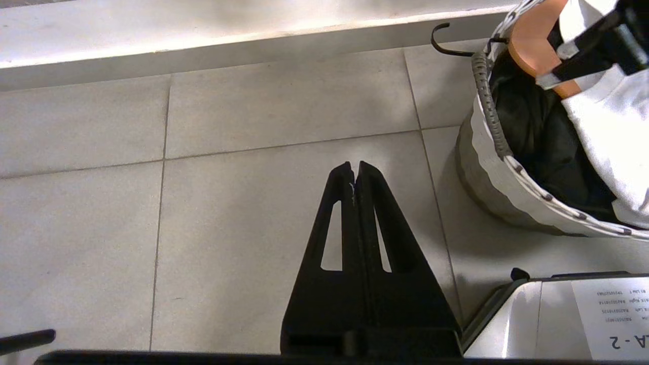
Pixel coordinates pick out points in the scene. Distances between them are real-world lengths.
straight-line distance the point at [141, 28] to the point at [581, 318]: 0.911 m
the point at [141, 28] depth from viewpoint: 0.703 m
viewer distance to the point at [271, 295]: 0.641 m
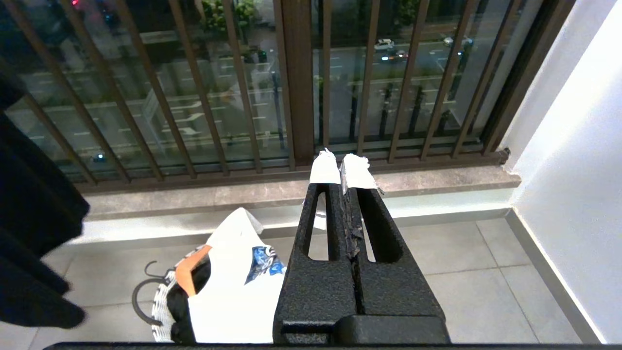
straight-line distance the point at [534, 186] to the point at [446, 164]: 0.354 m
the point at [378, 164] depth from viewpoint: 1.201 m
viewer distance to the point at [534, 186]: 1.214 m
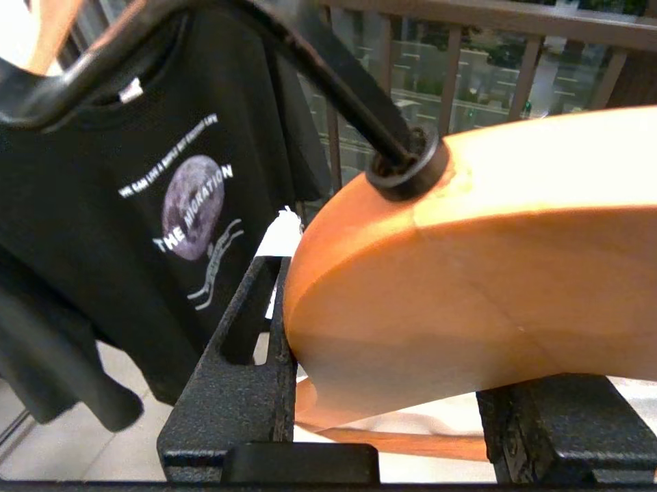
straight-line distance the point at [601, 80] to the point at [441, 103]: 0.275 m
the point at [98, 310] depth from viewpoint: 0.437 m
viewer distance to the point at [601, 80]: 0.692 m
